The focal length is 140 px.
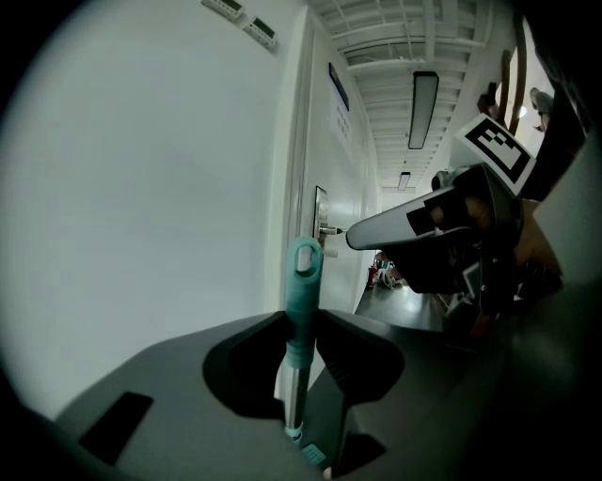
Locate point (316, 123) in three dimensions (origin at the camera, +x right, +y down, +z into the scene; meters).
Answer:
(0.046, -0.355, 0.354)

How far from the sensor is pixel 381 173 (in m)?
3.037

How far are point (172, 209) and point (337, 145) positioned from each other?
0.593 meters

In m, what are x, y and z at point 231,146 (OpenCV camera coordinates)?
(-0.100, -0.138, 0.171)

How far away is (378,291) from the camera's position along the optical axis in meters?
2.221

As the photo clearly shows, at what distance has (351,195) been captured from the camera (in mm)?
732

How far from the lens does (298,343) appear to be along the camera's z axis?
0.315 ft

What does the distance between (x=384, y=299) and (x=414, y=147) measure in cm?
228.1

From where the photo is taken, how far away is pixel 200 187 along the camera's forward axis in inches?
5.80

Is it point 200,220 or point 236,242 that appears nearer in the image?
point 200,220

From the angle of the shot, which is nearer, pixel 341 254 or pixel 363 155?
pixel 341 254

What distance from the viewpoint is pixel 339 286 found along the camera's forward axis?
2.394ft

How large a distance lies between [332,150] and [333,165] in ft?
0.187

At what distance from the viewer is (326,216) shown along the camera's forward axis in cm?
44.8

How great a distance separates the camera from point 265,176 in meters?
0.235

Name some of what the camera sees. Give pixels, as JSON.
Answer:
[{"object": "white wall", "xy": [141, 188]}, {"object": "teal grip", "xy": [305, 267]}, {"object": "bare metal shaft", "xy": [295, 395]}]

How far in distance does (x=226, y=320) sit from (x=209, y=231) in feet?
0.466

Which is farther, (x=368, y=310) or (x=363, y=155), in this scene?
(x=368, y=310)
